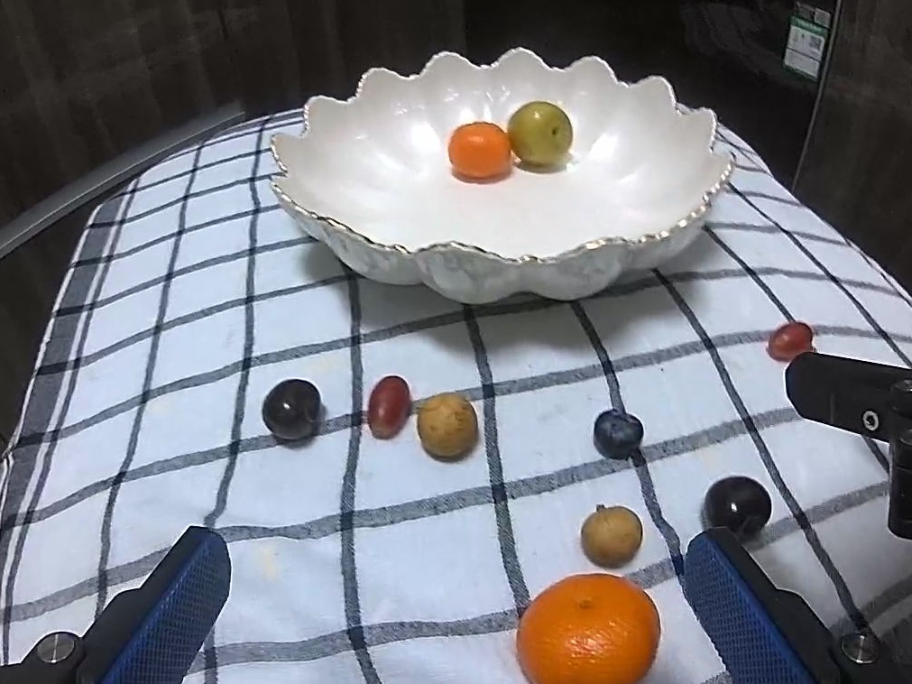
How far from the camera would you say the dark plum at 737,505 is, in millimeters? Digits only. 189
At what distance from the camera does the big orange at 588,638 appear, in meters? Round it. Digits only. 0.15
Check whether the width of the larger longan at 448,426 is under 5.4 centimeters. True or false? True
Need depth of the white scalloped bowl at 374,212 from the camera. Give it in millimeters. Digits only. 354
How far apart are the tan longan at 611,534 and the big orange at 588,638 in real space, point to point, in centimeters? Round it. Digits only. 5
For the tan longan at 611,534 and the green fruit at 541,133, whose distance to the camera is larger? green fruit
